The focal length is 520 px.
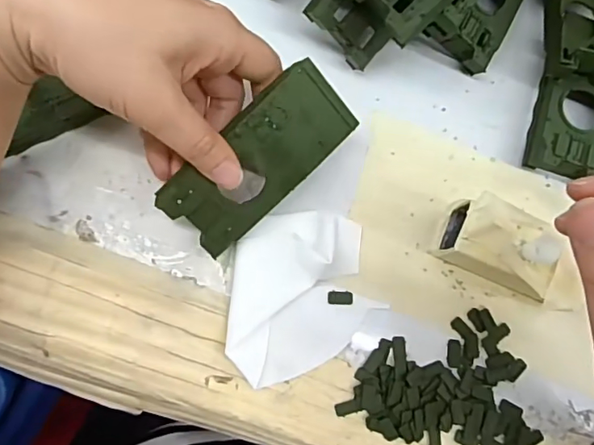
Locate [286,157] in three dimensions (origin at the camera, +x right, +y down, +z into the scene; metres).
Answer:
(-0.005, -0.033, 0.269)

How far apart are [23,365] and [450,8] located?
0.975 feet

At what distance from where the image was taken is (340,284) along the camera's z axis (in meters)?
0.297

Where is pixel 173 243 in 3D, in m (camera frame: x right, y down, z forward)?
(-0.069, 0.012, 0.290)

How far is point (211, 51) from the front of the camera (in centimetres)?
22.6

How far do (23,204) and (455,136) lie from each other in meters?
0.254

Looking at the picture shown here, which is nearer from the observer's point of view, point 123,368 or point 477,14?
point 123,368

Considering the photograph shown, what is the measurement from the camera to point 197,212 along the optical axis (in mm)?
267

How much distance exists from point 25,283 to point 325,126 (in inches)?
6.99

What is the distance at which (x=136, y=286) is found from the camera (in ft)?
0.914

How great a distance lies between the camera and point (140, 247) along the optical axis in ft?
0.942

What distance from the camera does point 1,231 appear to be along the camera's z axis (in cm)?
27.8

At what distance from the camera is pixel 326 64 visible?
317mm

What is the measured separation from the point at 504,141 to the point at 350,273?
0.129 metres

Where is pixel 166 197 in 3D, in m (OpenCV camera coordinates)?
(-0.066, -0.012, 0.264)

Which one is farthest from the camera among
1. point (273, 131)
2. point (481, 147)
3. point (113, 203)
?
point (481, 147)

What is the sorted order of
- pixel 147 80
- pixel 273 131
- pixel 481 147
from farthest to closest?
pixel 481 147 > pixel 273 131 > pixel 147 80

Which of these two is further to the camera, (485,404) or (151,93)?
(485,404)

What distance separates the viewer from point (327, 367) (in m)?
0.290

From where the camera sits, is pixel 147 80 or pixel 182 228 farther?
pixel 182 228

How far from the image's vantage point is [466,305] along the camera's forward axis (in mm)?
304

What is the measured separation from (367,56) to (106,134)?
0.511 feet

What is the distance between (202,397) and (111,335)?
2.30 inches
